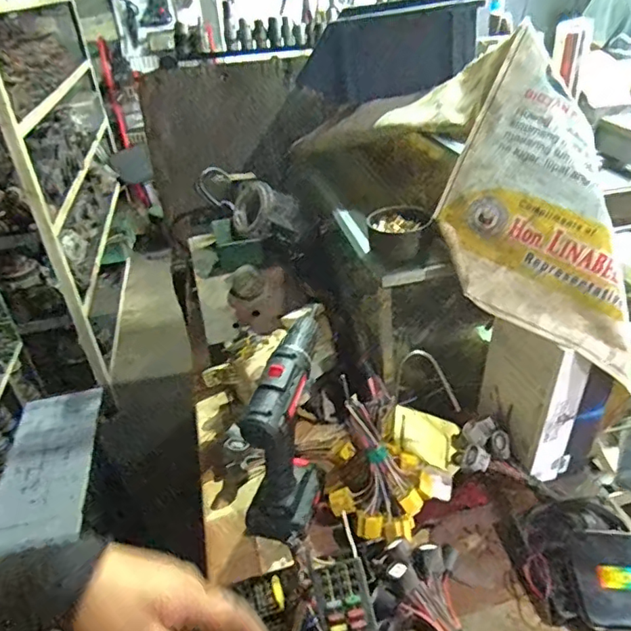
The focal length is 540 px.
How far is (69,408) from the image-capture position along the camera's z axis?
4.781 feet

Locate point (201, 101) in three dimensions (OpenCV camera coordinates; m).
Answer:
(-0.250, -0.470, 1.181)

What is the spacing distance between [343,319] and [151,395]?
5.306ft

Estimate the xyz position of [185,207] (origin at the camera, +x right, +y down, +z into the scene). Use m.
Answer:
(-0.313, -0.259, 1.294)

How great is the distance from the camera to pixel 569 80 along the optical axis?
132.2cm

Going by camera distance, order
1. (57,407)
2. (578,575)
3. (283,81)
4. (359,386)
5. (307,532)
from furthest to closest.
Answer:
(57,407) > (283,81) > (359,386) > (307,532) > (578,575)

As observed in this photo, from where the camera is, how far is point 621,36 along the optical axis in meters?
1.94

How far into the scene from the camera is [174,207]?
1.30m

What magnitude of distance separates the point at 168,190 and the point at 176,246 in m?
0.15

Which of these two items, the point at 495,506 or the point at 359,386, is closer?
the point at 495,506

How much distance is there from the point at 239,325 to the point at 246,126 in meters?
0.56

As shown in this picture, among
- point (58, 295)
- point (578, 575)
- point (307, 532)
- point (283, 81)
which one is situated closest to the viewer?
point (578, 575)

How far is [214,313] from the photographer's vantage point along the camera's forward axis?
927mm

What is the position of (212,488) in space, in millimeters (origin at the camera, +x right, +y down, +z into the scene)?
(-141, 238, 742)

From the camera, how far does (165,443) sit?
2323mm

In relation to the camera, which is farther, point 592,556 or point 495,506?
point 495,506

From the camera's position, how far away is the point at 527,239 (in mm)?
594

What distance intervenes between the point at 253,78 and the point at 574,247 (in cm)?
86.3

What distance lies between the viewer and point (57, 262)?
76.59 inches

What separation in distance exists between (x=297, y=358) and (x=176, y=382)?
6.087 ft

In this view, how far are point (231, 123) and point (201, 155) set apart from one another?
0.10m

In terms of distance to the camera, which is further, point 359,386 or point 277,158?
point 277,158

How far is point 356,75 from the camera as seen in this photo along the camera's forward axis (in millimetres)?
933
